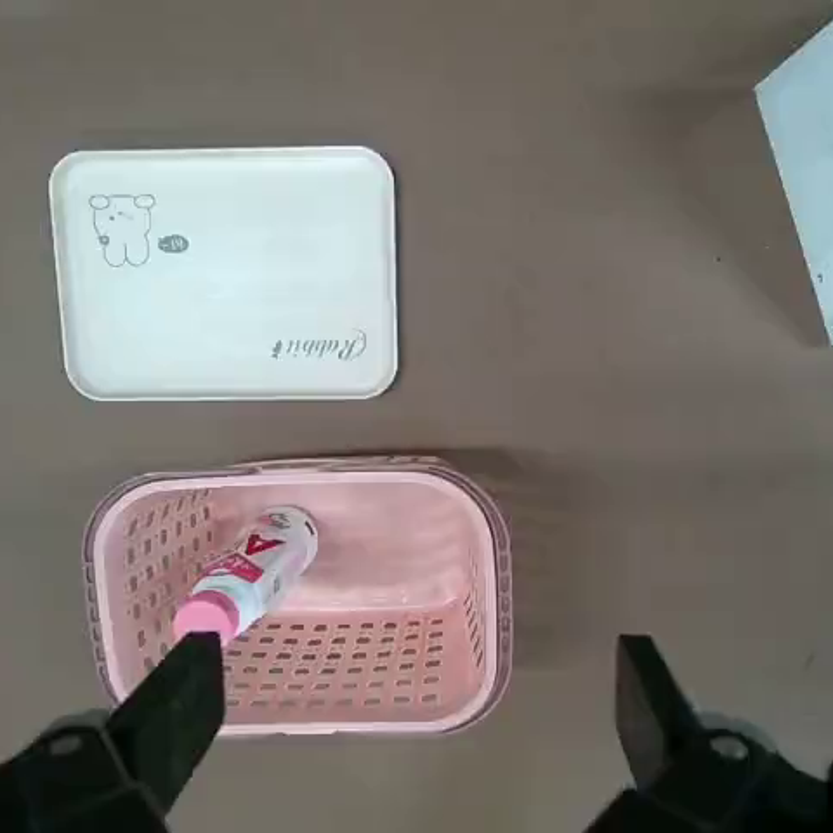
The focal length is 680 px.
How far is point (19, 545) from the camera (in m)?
0.649
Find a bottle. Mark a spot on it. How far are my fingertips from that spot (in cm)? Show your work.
Where the fingertips would meet: at (423, 644), depth ≈ 15.6 cm
Bottle: at (243, 577), depth ≈ 48.4 cm
Ahead = object depth - fingertip depth = 48.4 - 15.6 = 32.8 cm
Right of the fingertips ≈ -14.7 cm
Down from the fingertips ≈ 5.8 cm
Distance = √(ahead² + right² + down²) = √(32.8² + (-14.7)² + 5.8²) = 36.4 cm
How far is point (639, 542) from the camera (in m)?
0.634
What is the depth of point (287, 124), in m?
0.589
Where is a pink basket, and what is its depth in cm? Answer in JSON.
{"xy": [483, 573], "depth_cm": 47.8}
